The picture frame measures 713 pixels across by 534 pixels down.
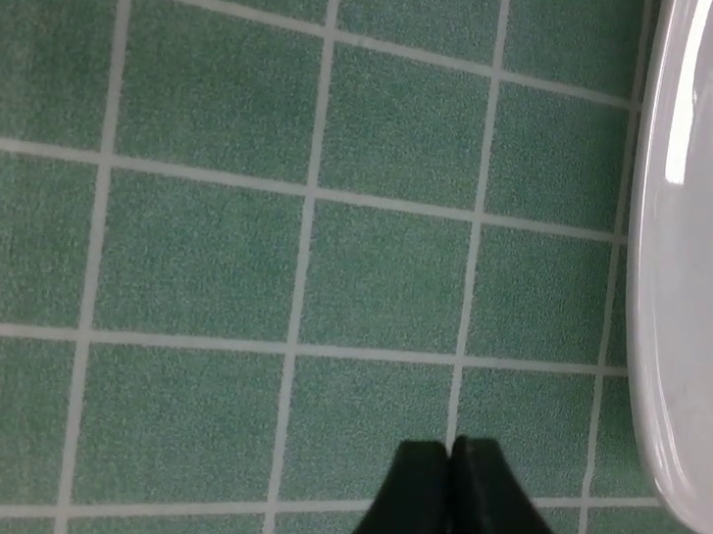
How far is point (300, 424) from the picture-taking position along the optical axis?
21.4 cm

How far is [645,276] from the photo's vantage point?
236 millimetres

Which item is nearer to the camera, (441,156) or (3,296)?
(3,296)

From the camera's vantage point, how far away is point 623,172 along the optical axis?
252 millimetres

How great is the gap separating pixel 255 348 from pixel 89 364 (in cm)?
3.7

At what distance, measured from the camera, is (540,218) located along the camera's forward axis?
241mm

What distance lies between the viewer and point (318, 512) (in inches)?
8.48

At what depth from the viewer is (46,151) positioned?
0.193 meters

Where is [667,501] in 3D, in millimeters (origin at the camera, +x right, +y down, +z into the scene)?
(86, 65, 241)

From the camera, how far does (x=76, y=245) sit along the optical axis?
0.194m

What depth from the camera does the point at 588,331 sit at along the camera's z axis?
24.8cm

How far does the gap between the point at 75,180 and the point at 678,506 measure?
17.9 cm

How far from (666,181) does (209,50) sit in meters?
0.126

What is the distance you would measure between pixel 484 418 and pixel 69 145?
0.407 ft

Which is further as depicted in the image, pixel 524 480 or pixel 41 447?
pixel 524 480

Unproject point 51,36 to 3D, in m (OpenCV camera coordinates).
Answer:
(-0.064, -0.049, 0.194)

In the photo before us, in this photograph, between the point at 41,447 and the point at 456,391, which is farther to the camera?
the point at 456,391
